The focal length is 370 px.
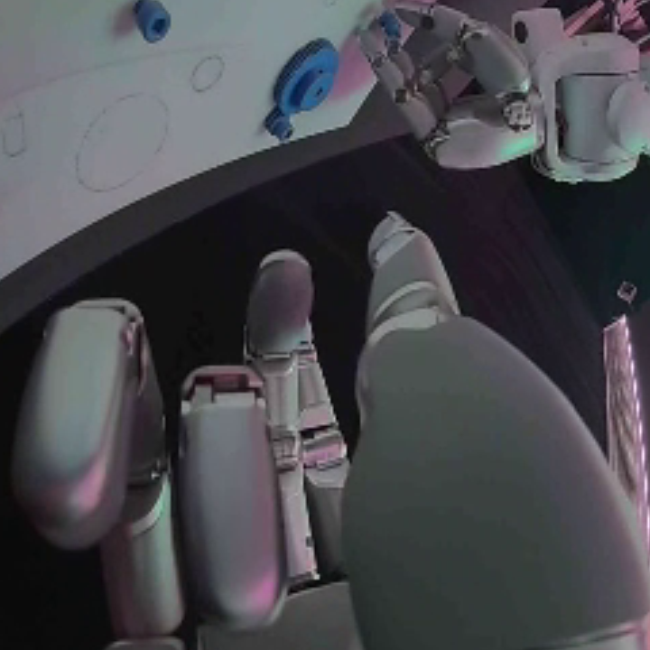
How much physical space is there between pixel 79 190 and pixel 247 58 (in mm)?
129

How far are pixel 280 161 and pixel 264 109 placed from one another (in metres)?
0.122

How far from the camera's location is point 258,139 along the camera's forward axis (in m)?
0.326

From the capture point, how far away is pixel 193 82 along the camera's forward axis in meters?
0.212

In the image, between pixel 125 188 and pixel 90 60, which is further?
pixel 125 188

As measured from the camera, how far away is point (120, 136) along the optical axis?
7.86 inches

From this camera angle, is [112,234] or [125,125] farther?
[112,234]

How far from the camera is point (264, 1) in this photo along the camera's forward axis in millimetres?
195

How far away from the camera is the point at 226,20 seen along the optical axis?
18.9 cm

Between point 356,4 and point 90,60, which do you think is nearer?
point 90,60

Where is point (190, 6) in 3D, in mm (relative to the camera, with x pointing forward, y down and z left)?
(164, -134, 75)

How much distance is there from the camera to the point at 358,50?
1.048 ft

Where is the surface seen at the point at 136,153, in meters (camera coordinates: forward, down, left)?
(0.222, -0.092, 0.127)

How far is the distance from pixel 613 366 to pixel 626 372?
0.484ft

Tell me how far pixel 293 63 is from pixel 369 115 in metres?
0.268

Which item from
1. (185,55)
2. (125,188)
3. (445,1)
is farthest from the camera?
(445,1)

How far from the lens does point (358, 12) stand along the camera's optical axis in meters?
0.265

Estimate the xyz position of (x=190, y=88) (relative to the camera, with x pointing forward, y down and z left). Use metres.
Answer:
(0.214, -0.122, 0.089)

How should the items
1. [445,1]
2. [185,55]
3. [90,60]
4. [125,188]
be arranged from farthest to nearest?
1. [445,1]
2. [125,188]
3. [185,55]
4. [90,60]

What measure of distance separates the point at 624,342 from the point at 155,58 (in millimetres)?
3557

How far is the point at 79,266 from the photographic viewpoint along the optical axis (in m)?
0.271

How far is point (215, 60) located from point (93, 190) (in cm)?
10.2

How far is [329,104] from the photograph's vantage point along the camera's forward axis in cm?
37.1
